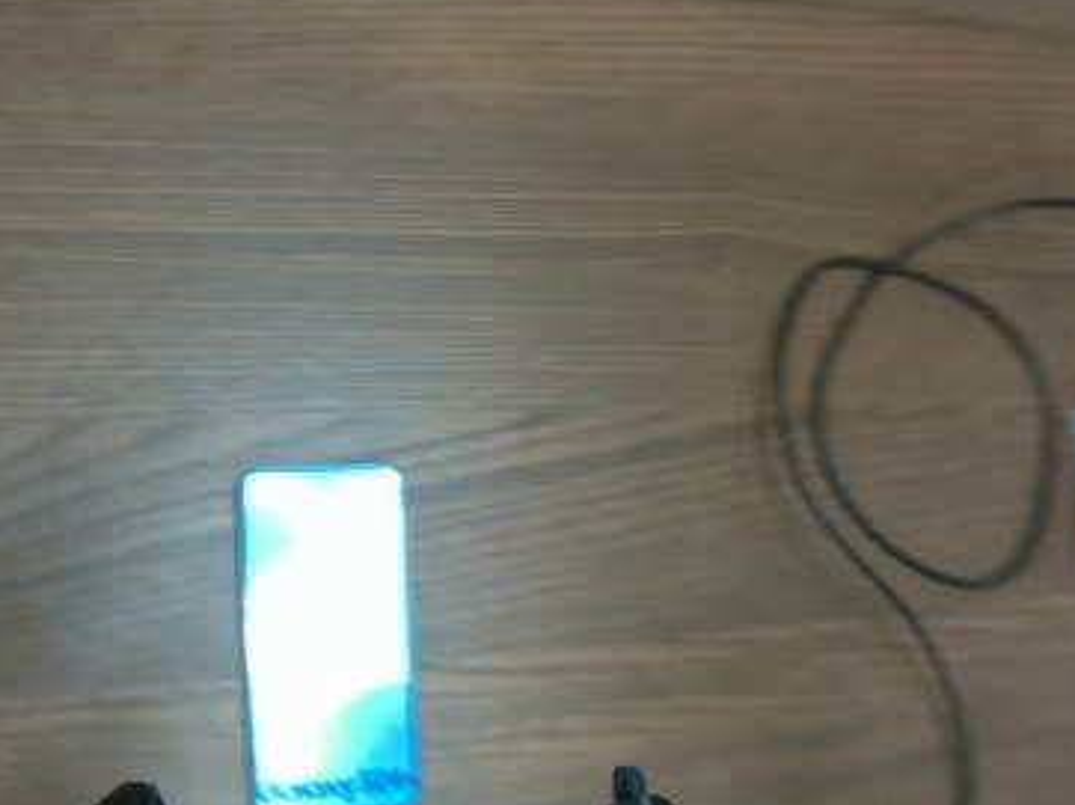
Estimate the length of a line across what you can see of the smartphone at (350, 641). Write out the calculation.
True size ≈ 7.7 cm
Opposite edges: (245, 648), (411, 638)
Apparent size = √((411 - 245)² + (648 - 638)²) = 166 px
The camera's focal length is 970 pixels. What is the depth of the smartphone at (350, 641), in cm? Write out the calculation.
Distance = focal length · true size / apparent size = 970 · 7.7 / 166 = 45.0 cm
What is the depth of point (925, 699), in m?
0.536
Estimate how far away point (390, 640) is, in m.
0.450
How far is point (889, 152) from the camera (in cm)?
59.1
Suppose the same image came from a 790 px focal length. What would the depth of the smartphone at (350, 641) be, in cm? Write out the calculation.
Distance = focal length · true size / apparent size = 790 · 7.7 / 166 = 36.6 cm
